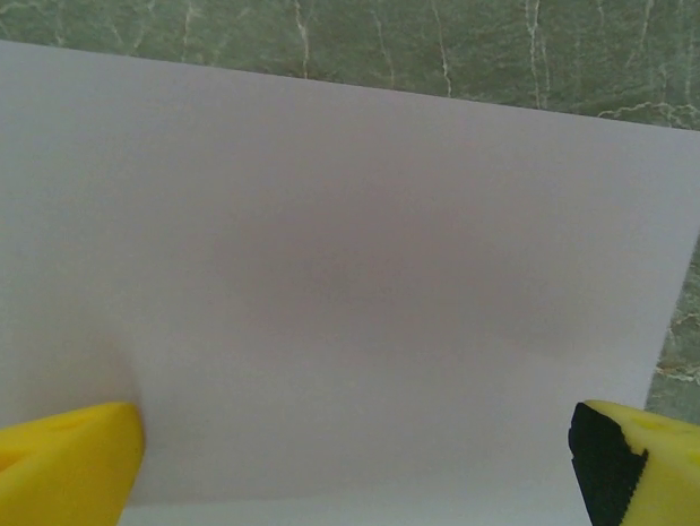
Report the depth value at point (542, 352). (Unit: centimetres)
The camera is 11 centimetres from point (542, 352).

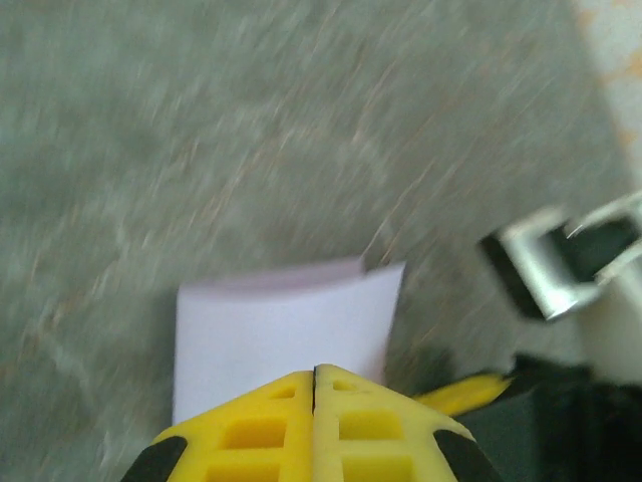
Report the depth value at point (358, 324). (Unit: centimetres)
The camera is 17 centimetres from point (358, 324).

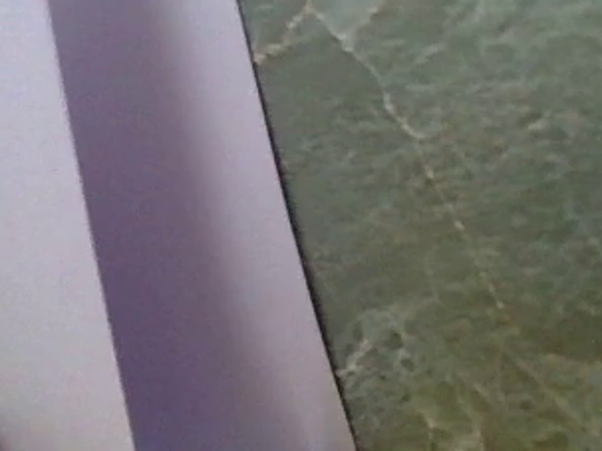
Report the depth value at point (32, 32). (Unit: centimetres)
The camera is 8 centimetres from point (32, 32).

